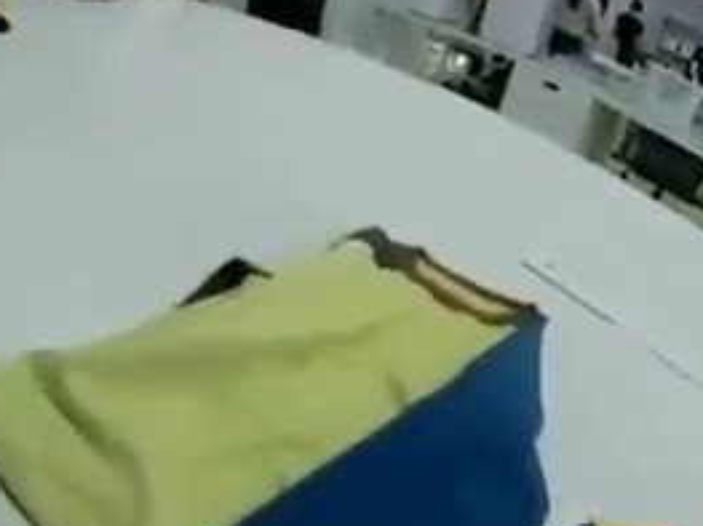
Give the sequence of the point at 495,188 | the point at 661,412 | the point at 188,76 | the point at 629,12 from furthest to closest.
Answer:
the point at 629,12
the point at 188,76
the point at 495,188
the point at 661,412

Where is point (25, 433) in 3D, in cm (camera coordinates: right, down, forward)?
(-17.9, 9.6, 26.8)

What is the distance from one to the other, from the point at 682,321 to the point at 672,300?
0.05 m

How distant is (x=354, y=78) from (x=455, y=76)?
336.7 centimetres

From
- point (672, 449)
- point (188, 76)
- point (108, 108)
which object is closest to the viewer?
point (672, 449)

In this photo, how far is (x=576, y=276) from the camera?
0.64 metres

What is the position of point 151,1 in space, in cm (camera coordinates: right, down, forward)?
(-57.4, -80.6, 151.1)

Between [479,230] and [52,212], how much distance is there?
46.8 centimetres

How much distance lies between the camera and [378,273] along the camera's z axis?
0.50 meters

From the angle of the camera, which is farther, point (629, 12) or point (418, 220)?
point (629, 12)

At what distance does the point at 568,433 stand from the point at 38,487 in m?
0.37

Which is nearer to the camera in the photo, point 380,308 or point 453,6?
point 380,308

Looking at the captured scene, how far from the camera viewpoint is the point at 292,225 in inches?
21.77

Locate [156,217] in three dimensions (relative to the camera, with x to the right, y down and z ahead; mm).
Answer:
(-180, -44, 504)

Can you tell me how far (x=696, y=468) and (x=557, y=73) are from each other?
2.19 m

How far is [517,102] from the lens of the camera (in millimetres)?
2397

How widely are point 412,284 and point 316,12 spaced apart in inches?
103.27

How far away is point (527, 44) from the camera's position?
2365 millimetres

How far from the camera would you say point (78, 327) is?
362 millimetres

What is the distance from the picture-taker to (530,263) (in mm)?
630

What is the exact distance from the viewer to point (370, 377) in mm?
397

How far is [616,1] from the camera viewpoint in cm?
546.0

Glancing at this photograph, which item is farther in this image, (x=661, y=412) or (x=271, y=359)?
(x=661, y=412)
